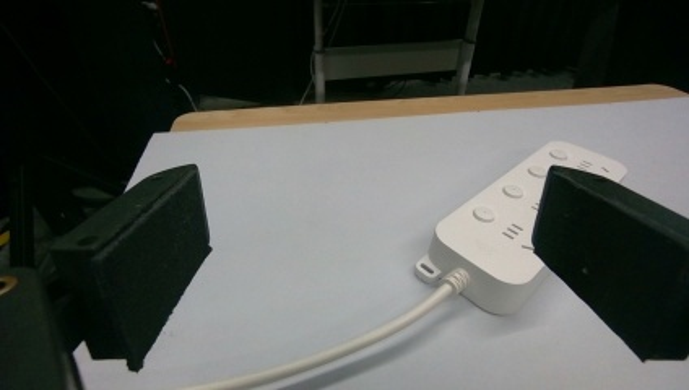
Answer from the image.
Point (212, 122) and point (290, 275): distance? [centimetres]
31.8 centimetres
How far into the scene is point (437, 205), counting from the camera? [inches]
12.4 inches
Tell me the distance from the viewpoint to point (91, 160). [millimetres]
1304 millimetres
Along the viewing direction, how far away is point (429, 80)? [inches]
88.7 inches
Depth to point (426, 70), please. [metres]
1.916 metres
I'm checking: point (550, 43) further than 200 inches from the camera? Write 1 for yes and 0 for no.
0
